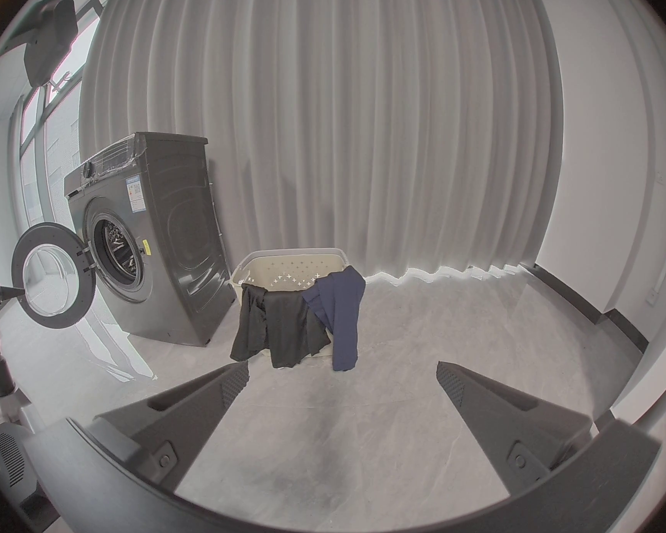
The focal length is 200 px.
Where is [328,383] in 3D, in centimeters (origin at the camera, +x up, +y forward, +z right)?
(-41.4, 65.5, -1.8)

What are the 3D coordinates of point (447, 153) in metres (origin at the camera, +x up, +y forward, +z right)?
(0.616, 0.911, 0.624)

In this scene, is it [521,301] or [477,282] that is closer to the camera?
[521,301]

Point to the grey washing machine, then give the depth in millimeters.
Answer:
[161, 239], 542 millimeters

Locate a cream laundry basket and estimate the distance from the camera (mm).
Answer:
(289, 266), 830 mm

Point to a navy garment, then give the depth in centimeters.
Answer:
(341,308), 57.4 centimeters

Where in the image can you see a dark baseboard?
(584,303)

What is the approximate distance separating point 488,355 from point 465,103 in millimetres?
1268

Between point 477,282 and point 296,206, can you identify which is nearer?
point 296,206

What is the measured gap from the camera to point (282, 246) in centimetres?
121.9

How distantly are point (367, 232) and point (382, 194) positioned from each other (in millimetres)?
226

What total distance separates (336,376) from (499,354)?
2.336 ft

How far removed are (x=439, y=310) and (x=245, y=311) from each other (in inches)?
36.38

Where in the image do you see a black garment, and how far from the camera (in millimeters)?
(275, 323), 592 millimeters

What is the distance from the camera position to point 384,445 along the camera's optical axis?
1.482 ft

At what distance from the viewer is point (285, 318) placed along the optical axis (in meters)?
0.591

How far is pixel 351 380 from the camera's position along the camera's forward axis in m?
0.664

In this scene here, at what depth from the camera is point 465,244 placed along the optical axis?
1.163 metres

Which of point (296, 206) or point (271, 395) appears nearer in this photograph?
point (271, 395)

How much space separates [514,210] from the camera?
1055 mm

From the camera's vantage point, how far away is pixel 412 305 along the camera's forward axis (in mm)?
1023

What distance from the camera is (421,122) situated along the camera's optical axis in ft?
2.664
